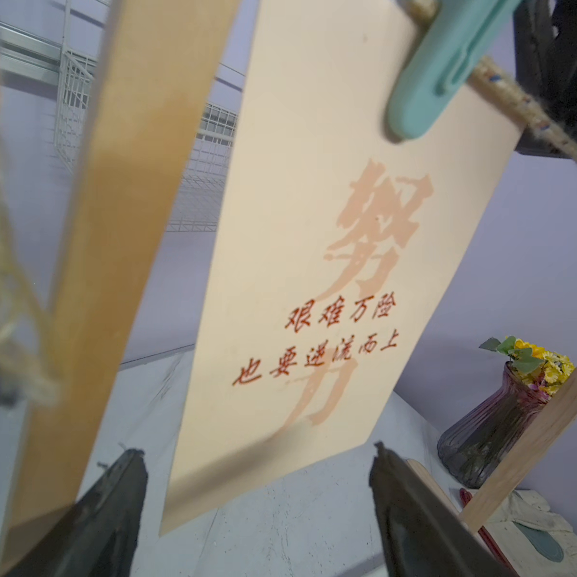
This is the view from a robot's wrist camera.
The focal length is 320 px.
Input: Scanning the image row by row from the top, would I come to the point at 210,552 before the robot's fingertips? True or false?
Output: False.
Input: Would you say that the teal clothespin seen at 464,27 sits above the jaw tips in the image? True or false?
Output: True.
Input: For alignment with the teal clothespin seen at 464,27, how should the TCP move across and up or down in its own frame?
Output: 5.0 cm right; 10.5 cm up.
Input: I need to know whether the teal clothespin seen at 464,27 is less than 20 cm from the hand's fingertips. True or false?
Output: True.
